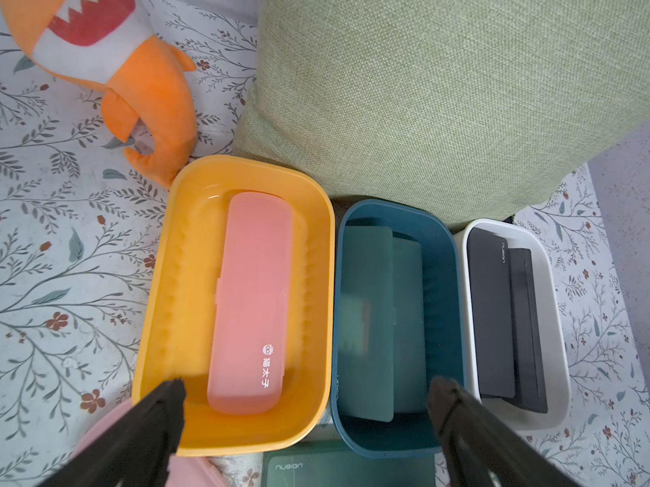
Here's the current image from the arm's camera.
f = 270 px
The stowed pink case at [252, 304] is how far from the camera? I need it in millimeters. About 284 millimeters.
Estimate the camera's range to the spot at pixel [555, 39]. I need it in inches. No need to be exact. About 7 inches.
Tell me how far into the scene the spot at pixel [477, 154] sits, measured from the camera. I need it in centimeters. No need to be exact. About 26 centimeters.
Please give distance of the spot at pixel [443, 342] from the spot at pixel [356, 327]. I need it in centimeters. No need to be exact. About 12 centimeters.
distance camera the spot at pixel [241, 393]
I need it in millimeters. About 262 millimeters.
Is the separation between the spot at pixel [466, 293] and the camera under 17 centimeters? Nope.
